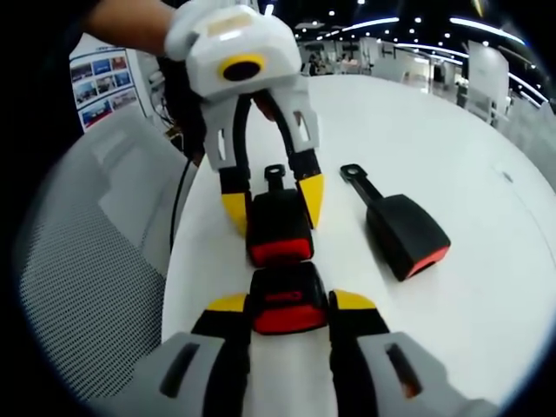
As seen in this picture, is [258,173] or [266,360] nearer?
[266,360]

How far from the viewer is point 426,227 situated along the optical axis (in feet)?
0.366

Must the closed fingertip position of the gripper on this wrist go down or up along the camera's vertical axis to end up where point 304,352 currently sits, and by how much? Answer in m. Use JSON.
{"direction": "down", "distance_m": 0.033}

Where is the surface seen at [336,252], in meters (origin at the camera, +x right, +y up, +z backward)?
(0.044, -0.033, -0.149)

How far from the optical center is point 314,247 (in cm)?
15.7

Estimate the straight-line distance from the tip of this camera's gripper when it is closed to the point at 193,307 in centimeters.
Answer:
8.7

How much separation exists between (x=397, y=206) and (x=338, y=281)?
81 mm

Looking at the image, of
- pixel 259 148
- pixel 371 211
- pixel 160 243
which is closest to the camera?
pixel 371 211

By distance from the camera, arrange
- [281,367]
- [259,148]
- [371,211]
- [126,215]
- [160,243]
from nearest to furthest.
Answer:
1. [281,367]
2. [371,211]
3. [126,215]
4. [160,243]
5. [259,148]

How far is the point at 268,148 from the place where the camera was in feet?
1.009

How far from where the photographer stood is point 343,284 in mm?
128

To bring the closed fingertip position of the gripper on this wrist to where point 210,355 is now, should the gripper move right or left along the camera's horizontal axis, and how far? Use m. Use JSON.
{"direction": "left", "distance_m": 0.030}

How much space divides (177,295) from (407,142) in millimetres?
407

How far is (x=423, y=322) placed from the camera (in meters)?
0.089

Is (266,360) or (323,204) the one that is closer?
(266,360)

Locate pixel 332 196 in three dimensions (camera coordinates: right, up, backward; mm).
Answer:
(53, 18, -196)

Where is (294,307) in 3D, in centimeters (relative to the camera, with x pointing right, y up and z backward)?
(0.6, -5.5, -9.7)

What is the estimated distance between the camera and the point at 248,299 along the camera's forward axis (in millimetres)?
105

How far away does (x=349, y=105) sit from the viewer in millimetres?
447

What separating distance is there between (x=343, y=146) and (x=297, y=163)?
16.9cm

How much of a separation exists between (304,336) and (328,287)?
42 millimetres

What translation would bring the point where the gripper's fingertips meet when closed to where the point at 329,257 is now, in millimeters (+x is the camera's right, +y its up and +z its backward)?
(34, 25, -21)

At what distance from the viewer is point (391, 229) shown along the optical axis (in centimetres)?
12.2

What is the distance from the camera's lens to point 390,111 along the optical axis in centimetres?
39.5

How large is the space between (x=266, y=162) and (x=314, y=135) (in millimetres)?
144

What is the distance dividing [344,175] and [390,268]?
12.6 cm
